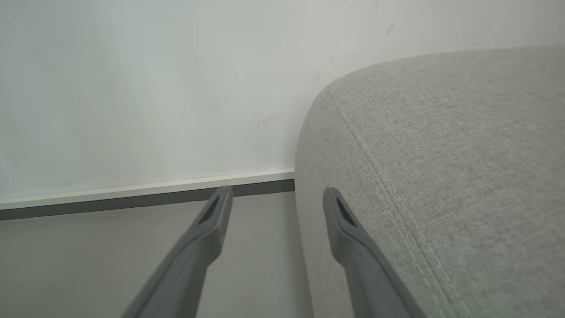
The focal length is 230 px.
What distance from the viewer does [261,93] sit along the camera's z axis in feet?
1.442

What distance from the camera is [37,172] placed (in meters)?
0.503

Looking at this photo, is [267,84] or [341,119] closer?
[341,119]

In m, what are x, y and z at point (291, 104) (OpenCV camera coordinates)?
(0.017, -0.105, 0.456)

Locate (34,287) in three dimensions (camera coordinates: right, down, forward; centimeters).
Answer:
(-49.5, 25.5, 40.7)

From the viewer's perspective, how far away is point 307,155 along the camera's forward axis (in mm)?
258

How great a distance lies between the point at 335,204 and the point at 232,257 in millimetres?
411

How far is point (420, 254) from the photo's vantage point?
107 mm

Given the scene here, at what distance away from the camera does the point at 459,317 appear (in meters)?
0.083

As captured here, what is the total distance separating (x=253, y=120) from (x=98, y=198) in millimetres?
434

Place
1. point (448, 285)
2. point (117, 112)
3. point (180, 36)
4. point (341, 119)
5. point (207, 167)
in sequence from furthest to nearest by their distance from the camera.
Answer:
point (207, 167) → point (117, 112) → point (180, 36) → point (341, 119) → point (448, 285)

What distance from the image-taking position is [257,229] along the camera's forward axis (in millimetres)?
496

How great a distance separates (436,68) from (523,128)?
109mm

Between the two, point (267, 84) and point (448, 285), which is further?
point (267, 84)

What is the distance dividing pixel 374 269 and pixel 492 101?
0.537 ft

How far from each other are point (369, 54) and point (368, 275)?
0.425 metres

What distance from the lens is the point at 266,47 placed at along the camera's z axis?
0.394 metres

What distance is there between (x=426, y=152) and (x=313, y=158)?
108mm

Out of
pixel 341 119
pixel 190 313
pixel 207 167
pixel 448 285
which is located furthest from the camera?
pixel 207 167

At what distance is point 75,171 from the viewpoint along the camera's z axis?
0.509 m

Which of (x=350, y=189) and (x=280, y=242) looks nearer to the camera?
(x=350, y=189)

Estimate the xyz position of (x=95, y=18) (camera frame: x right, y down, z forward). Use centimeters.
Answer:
(-28.3, -21.4, 35.1)

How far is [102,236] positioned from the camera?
503mm
